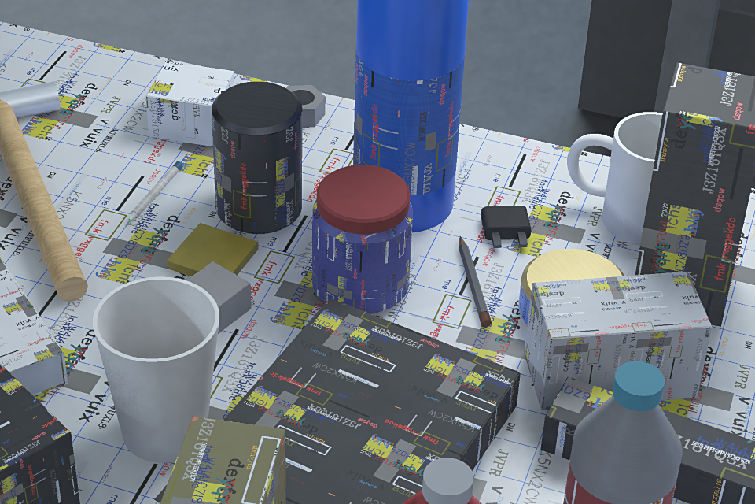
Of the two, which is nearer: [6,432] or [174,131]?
[6,432]

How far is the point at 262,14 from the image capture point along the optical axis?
333.2cm

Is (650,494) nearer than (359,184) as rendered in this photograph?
Yes

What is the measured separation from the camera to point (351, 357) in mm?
1244

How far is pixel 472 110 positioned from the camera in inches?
122.03

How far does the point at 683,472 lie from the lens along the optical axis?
3.850 feet

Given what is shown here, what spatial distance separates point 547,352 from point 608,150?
1837 millimetres

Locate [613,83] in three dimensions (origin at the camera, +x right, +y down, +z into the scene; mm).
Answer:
(431, -307, 3051)

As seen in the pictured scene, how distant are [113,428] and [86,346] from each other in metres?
0.092

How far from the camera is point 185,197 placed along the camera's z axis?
1442mm

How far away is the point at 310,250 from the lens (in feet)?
4.567

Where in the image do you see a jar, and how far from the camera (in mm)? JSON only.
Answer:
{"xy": [362, 238], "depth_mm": 1278}

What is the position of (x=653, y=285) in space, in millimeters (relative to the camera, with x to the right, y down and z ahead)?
(208, 25, 1257)

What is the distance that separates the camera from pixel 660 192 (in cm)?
127.0

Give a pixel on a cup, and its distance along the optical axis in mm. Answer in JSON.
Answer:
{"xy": [157, 383], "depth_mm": 1140}

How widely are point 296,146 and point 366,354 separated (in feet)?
0.693

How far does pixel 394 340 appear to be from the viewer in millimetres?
1259

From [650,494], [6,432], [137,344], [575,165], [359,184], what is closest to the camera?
[650,494]

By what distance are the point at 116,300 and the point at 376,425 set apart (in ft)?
0.671
